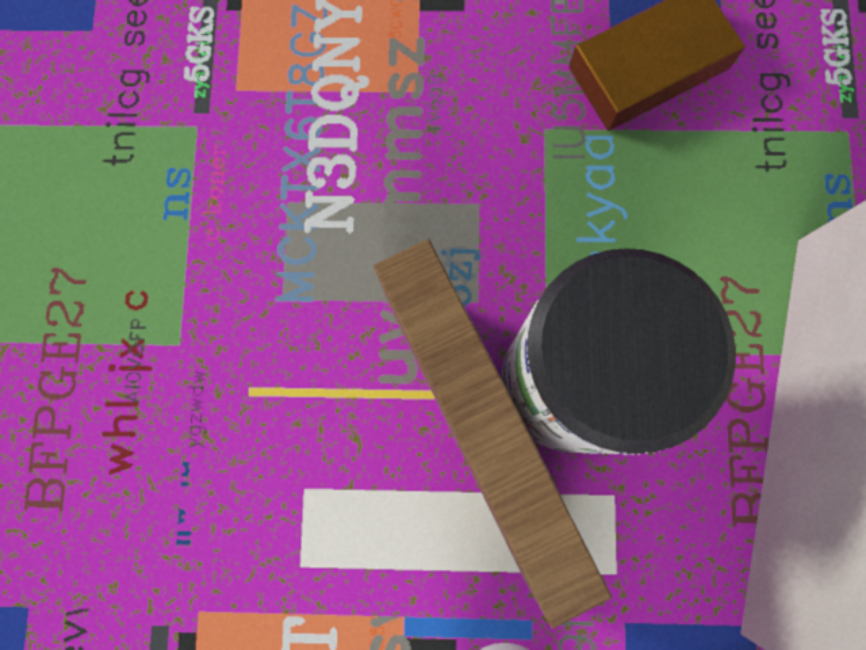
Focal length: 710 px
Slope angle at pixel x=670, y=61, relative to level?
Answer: 0°
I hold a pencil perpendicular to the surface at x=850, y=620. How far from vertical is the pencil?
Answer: 90°
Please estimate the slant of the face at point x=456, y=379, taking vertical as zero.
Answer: 90°
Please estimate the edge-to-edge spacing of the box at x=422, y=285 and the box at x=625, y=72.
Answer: 122 millimetres
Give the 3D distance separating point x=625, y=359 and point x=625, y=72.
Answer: 185 millimetres
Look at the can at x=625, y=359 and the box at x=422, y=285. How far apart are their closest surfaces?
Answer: 6 millimetres
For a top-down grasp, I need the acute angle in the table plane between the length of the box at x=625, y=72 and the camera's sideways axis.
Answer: 28°
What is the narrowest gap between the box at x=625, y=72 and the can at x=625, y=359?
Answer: 97 millimetres
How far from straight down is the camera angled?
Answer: 10°
